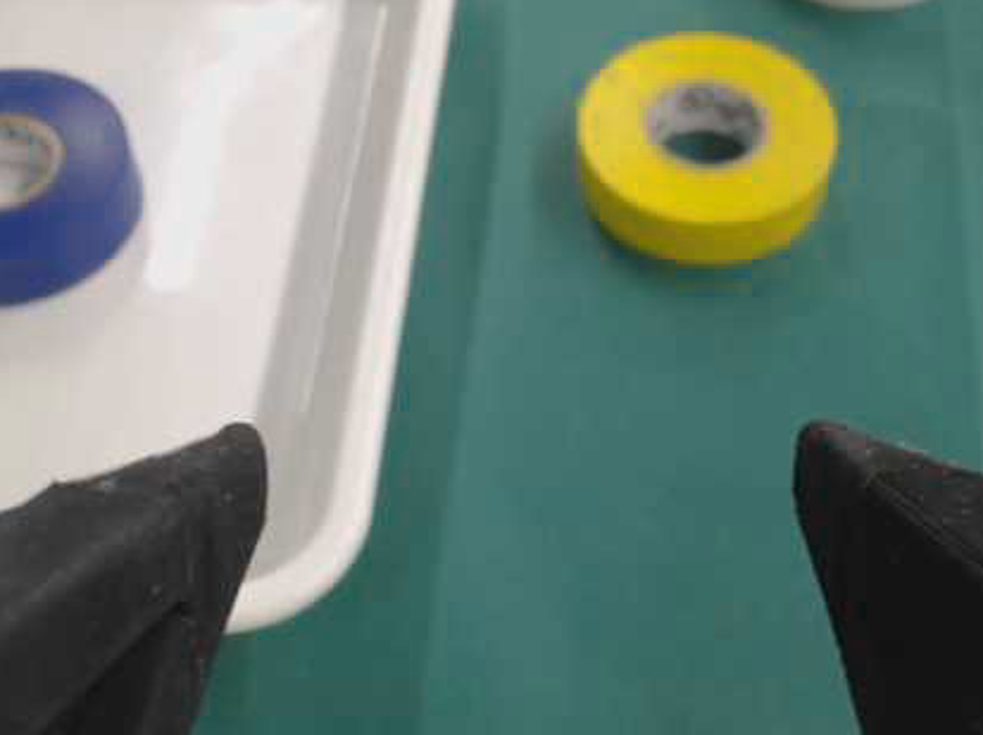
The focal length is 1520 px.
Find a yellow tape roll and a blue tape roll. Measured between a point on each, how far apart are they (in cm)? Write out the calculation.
Yellow tape roll: at (705, 132), depth ≈ 46.2 cm
Blue tape roll: at (3, 191), depth ≈ 44.1 cm
Difference across the image ≈ 20.8 cm
Depth difference = 46.2 − 44.1 = 2.1 cm
Straight-line distance = √(difference across the image² + depth difference²) = √(20.8² + 2.1²) = 20.9 cm
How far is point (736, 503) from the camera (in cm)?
38.9
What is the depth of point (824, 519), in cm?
14.8
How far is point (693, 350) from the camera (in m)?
0.417
